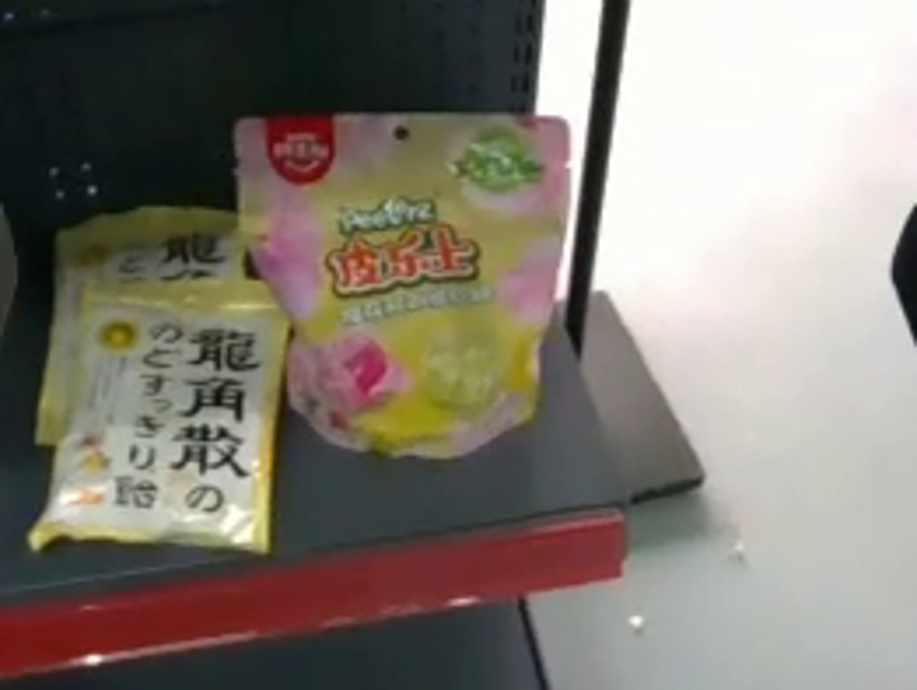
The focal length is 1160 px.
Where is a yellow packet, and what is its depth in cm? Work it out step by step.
Location: (166, 446)
Edge pixels: (70, 408), (275, 427)
Size in the image = √((275 - 70)² + (427 - 408)²) = 206 px
True size ≈ 12.3 cm
Distance from the camera = focal length × true size / size in the image = 1160 × 12.3 / 206 = 69.3 cm
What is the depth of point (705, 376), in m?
1.362
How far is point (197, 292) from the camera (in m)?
0.759
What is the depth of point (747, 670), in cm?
112.2
